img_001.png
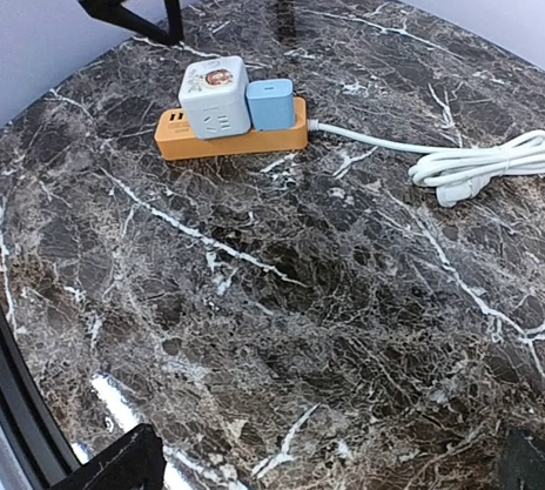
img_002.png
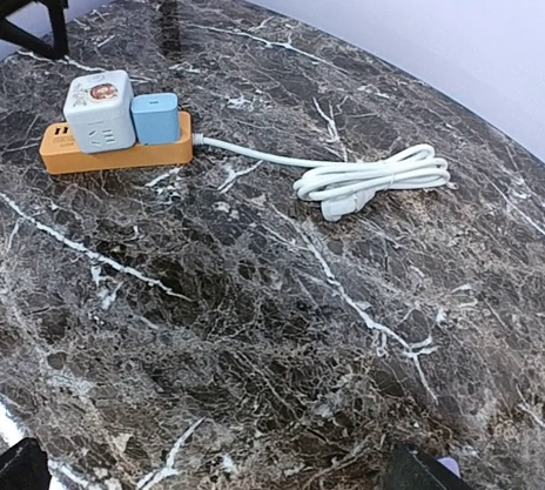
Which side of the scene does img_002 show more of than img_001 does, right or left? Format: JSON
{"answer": "right"}
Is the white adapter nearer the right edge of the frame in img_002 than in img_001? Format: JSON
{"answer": "no"}
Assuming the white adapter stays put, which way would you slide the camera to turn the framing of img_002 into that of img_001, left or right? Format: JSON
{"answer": "left"}
